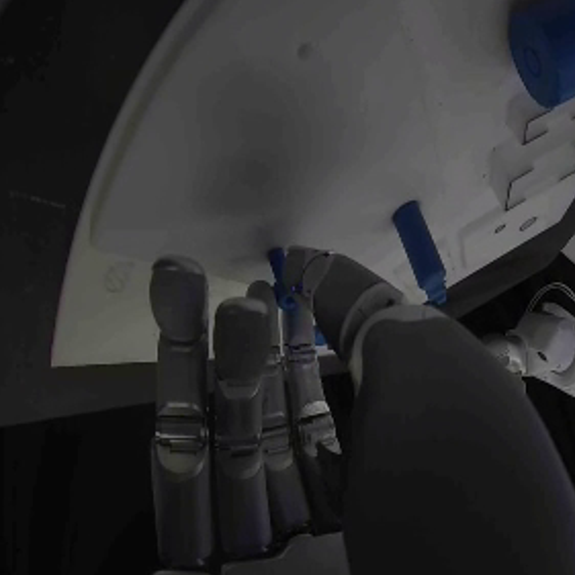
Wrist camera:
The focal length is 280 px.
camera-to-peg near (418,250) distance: 13cm
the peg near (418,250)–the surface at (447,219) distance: 8cm
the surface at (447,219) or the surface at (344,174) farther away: The surface at (447,219)
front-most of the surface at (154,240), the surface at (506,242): The surface at (154,240)
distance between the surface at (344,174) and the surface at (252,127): 4cm
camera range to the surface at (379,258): 19cm
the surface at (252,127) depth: 8cm
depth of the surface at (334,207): 12cm
